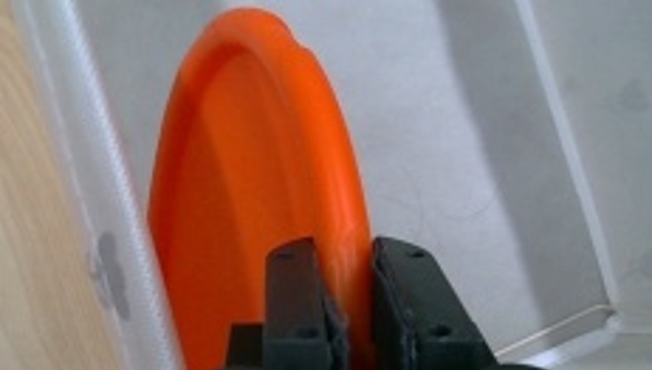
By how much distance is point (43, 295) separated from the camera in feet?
0.91

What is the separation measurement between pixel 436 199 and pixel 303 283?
26.3cm

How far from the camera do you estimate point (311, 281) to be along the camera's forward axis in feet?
0.31

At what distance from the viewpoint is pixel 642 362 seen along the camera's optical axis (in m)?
0.31

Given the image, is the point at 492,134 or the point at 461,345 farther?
the point at 492,134

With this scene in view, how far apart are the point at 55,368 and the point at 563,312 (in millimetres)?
278

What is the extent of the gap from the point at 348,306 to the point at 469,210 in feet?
0.86

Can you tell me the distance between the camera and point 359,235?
0.366ft

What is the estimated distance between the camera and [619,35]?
33.7 centimetres

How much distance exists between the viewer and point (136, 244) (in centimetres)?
10.9

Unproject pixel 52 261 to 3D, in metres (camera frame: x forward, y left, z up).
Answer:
(0.282, 0.130, -0.036)

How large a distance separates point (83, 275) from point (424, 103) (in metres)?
0.21

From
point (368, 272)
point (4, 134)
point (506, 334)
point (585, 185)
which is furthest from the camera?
point (585, 185)

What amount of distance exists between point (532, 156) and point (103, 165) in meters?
0.30

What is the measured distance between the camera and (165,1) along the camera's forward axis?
323 millimetres

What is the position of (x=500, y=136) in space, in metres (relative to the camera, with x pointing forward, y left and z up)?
(0.366, -0.101, 0.027)

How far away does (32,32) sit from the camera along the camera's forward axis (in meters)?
0.13

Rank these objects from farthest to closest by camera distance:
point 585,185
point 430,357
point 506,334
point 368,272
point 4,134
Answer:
point 585,185
point 506,334
point 4,134
point 368,272
point 430,357

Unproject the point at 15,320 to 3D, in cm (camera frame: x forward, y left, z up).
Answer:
(27.3, 14.4, -6.3)

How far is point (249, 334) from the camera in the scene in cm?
9.2

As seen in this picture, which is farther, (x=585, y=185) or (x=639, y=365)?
(x=585, y=185)

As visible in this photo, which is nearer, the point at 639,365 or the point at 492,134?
the point at 639,365

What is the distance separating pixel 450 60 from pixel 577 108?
8.0cm
